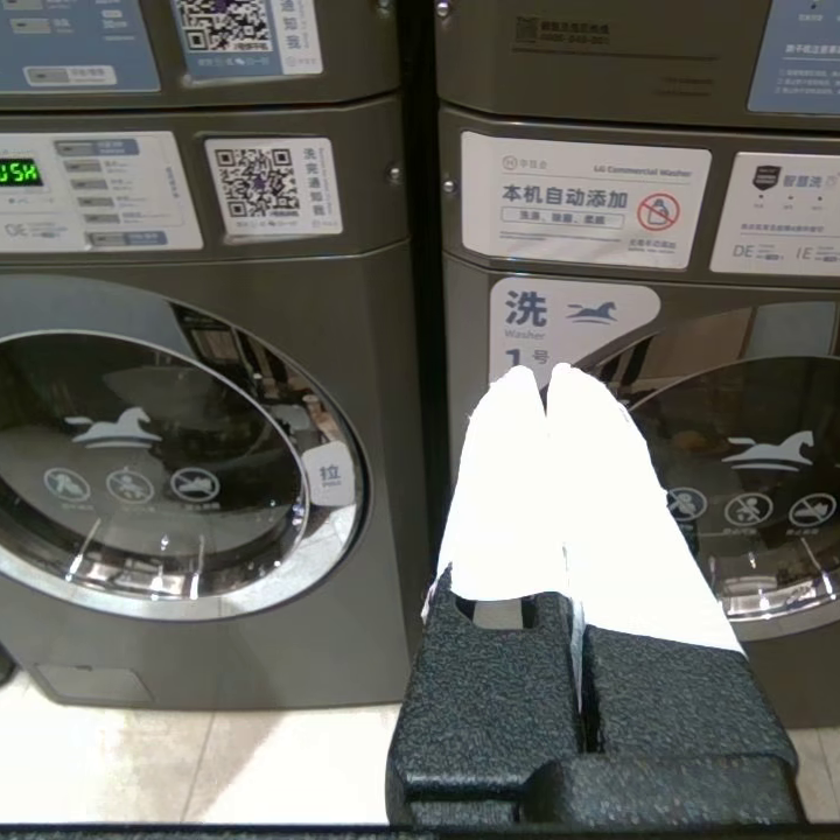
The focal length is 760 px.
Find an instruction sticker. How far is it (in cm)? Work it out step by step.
Location: (568, 202)
Edge pixels: (463, 193), (699, 210)
Span in pixels = sqrt((699 - 463)^2 + (210 - 193)^2) = 237 px
Actual span: about 19.3 cm
Distance = focal length * actual span / span in pixels = 760 * 19.3 / 237 = 61.9 cm
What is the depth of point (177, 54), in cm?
55.6
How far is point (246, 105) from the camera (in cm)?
58.7
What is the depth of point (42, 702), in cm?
128.5
